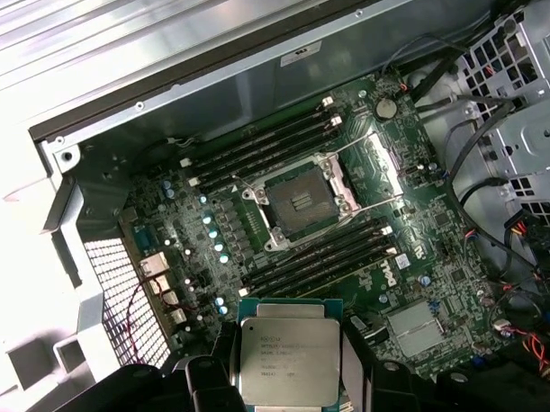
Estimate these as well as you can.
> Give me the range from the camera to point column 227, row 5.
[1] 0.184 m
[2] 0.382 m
[2] 0.382 m
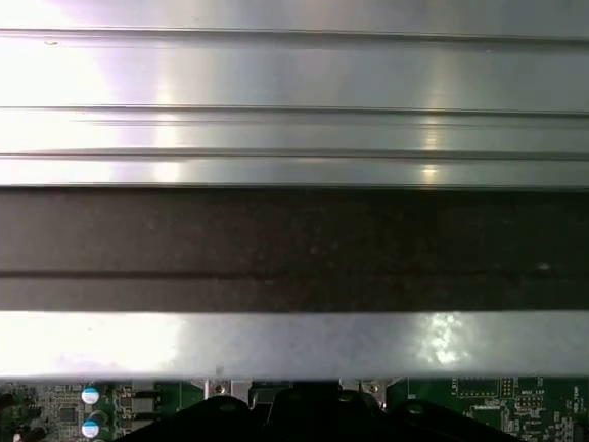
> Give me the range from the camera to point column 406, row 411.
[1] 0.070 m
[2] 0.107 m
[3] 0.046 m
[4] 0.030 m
[2] 0.107 m
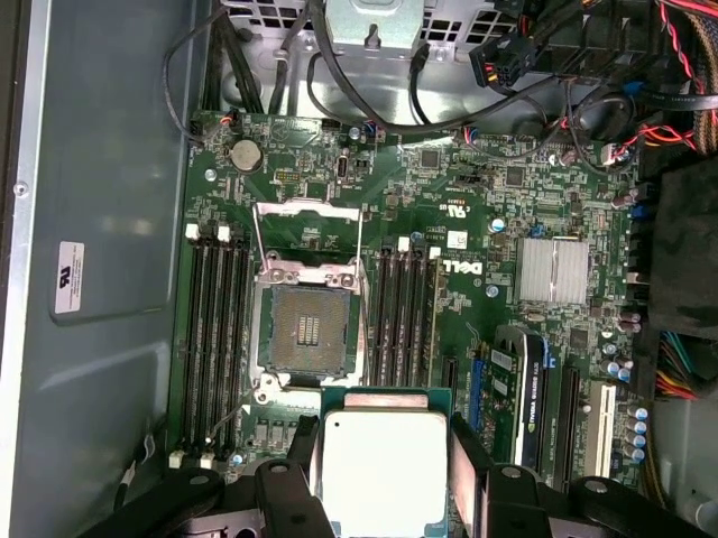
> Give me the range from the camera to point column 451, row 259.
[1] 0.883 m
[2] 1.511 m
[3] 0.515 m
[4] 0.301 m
[4] 0.301 m
